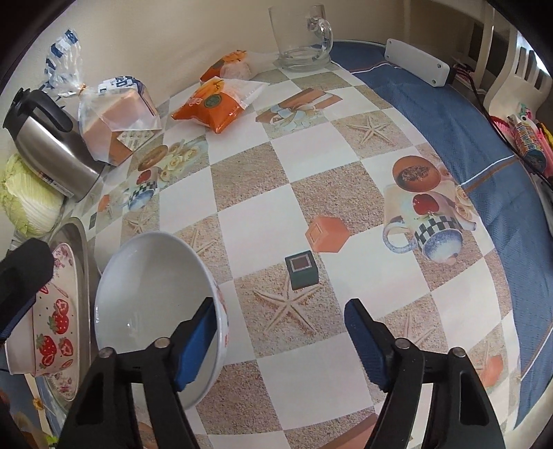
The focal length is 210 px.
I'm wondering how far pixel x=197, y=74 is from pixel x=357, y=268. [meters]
Roughly 0.430m.
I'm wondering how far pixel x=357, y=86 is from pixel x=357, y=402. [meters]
Roughly 0.332m.
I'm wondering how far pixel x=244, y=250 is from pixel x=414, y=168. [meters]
Roughly 0.166m.
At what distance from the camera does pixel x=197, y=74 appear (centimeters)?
Roughly 28.9cm.
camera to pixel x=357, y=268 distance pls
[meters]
The camera is 0.138m from pixel x=357, y=268.
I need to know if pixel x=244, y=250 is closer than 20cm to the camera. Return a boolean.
True
